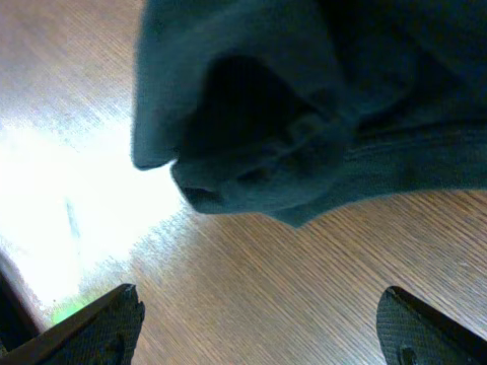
Q1. what correction lines the end effector up with the garment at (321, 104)? horizontal and vertical
Use cm. Answer in JSON. Use signs: + is left and up.
A1. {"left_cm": -2.0, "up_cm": 5.0}

Q2. Say the depth of the garment. Use cm. Answer in JSON.
A2. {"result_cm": 10.5}

